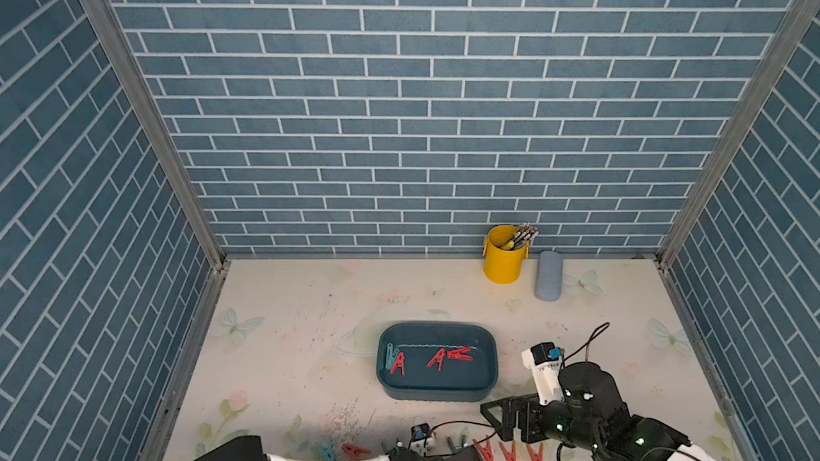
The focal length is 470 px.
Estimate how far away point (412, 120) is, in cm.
97.1
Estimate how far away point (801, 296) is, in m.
0.832
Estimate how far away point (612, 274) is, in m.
1.215
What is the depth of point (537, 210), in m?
1.159
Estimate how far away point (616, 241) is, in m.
1.243
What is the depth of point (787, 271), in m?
0.860
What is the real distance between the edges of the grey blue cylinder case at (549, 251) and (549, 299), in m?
0.147
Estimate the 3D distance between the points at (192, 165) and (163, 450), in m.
0.611
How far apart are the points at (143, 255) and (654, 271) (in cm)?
119.2
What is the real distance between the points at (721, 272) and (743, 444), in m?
0.367
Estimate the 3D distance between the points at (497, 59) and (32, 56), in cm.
73.6
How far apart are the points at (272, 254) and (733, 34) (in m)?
1.107
